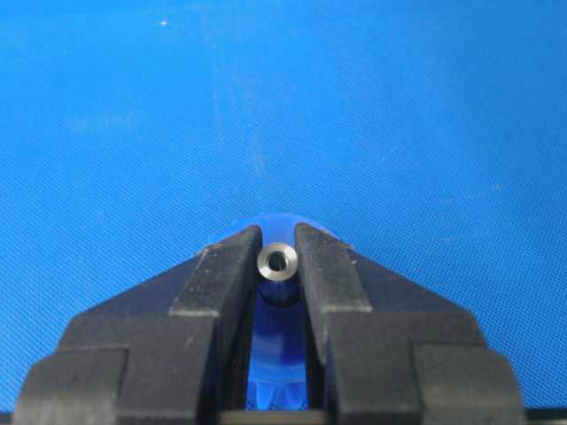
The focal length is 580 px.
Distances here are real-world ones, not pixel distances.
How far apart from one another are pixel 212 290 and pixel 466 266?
14.4cm

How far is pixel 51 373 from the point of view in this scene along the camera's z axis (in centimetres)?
7.3

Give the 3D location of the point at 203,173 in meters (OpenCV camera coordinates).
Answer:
(-0.031, -0.019, 0.232)

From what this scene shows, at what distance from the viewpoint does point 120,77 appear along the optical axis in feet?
0.84

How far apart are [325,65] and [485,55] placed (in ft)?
0.25

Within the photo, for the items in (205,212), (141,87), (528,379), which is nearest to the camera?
(528,379)

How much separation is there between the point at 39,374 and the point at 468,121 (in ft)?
0.72

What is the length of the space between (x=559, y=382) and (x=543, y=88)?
13.7 cm

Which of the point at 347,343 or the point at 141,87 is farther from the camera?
the point at 141,87

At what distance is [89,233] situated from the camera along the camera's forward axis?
21.6 centimetres

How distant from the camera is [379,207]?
228 mm

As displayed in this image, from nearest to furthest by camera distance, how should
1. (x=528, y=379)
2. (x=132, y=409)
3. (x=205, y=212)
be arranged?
(x=132, y=409) → (x=528, y=379) → (x=205, y=212)

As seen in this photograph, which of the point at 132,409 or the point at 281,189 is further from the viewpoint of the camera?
the point at 281,189

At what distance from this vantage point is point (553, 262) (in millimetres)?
220

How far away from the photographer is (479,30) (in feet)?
0.92

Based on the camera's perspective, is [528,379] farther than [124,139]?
No

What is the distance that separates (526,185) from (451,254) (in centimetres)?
4.9

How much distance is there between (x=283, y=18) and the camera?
0.28 metres

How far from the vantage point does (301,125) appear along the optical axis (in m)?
0.25

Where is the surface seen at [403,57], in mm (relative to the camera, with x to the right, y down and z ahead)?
(58, -77, 270)

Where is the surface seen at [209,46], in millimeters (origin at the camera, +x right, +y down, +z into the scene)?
(-33, -81, 268)

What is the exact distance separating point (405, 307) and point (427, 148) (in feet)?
0.54

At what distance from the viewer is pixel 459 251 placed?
22.0 cm
